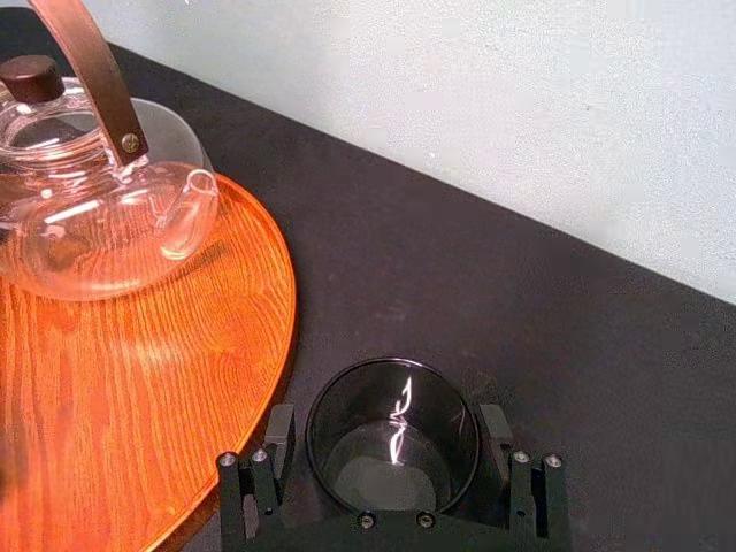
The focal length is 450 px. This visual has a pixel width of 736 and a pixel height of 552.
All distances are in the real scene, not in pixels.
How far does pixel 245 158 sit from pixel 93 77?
19.8 cm

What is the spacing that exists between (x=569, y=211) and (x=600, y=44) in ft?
0.37

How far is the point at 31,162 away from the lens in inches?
9.02

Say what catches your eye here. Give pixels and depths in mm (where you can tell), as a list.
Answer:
- spout (190, 219): 247 mm
- glass (392, 447)

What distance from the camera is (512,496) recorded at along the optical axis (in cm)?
14.3

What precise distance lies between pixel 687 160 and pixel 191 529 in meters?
0.33

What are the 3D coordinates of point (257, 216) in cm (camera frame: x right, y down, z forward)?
(-8.2, -4.8, 32.9)

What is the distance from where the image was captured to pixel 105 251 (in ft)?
0.82

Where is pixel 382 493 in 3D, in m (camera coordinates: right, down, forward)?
(0.005, 0.094, 0.201)

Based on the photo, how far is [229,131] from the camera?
16.76 inches

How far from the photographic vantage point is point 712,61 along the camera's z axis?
23.3cm

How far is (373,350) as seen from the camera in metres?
0.26

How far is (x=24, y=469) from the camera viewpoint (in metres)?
0.21

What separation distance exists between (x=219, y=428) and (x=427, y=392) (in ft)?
0.36

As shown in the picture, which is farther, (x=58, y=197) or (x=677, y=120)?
(x=677, y=120)

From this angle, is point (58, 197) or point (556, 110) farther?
point (556, 110)

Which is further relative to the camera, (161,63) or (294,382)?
(161,63)

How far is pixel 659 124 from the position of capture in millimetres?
263
